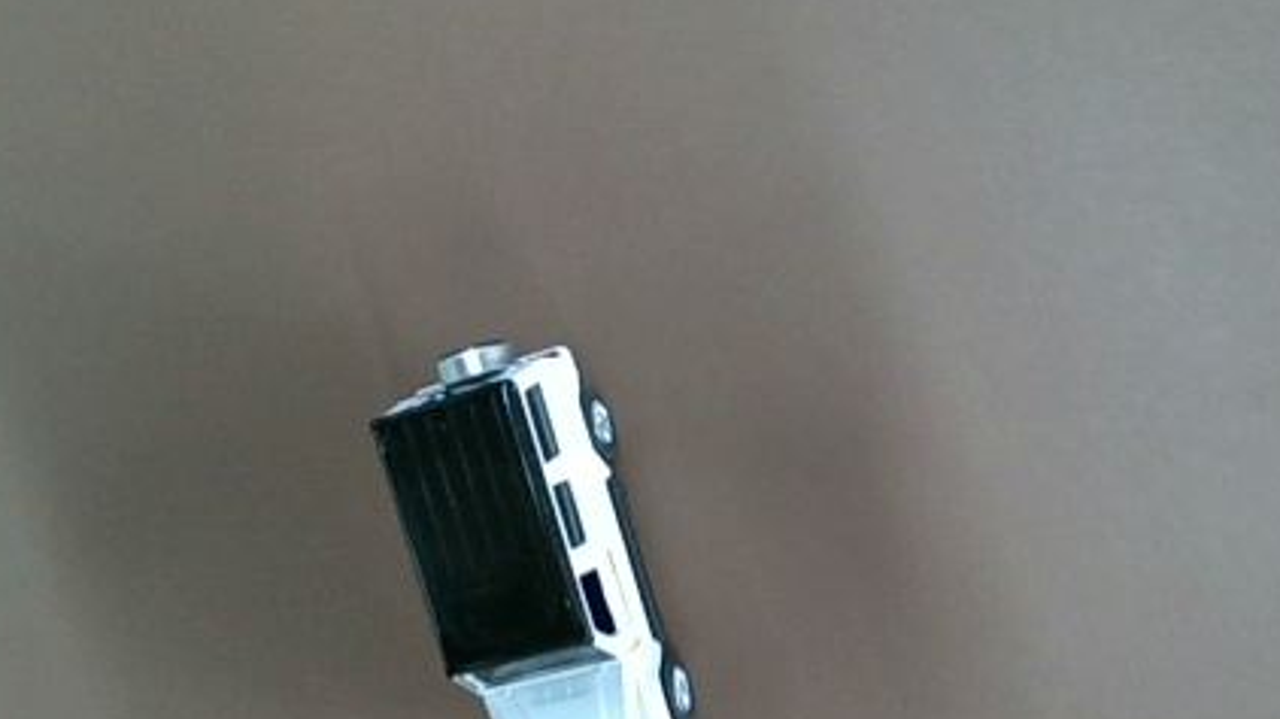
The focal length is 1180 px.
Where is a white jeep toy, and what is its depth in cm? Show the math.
Pixel: (508, 496)
Edge pixels: (431, 609), (636, 545)
Span in the image = √((636 - 431)² + (609 - 545)²) = 215 px
Actual span ≈ 5.9 cm
Depth = focal length · actual span / span in the image = 1180 · 5.9 / 215 = 32.4 cm
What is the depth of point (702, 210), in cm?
32.9
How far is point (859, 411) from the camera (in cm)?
32.4
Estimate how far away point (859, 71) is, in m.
0.314
